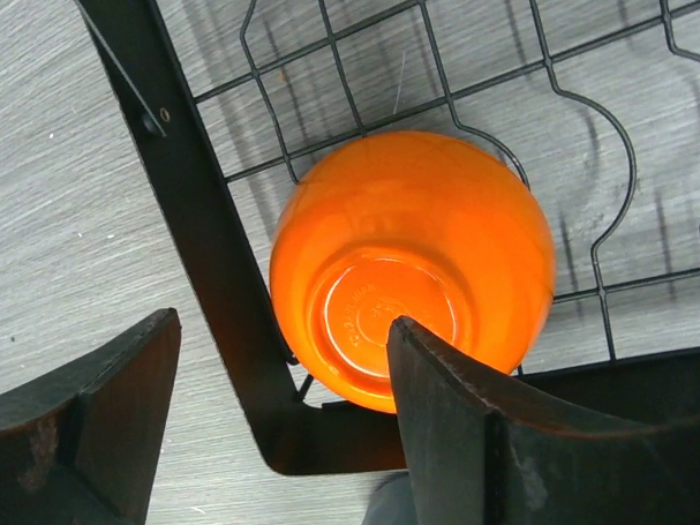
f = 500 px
Compute the depth of point (570, 269) in camera coordinates. Roughly is fine. Write numbers in words. -> nine inches
Compute the depth of point (218, 89) in camera coordinates. Roughly is fine. Write numbers in words. -> eight inches
Compute the depth of point (231, 480) in camera coordinates. Roughly is fine. Write numbers in words. -> twelve inches
Compute the depth of point (533, 141) in camera coordinates. Roughly is fine. Write numbers in words. -> eight inches
Compute the depth of point (416, 260) in camera coordinates. Roughly is fine. Write numbers in words. -> six inches
Compute the depth of point (667, 137) in camera coordinates. Roughly is fine. Write numbers in words. -> eight inches
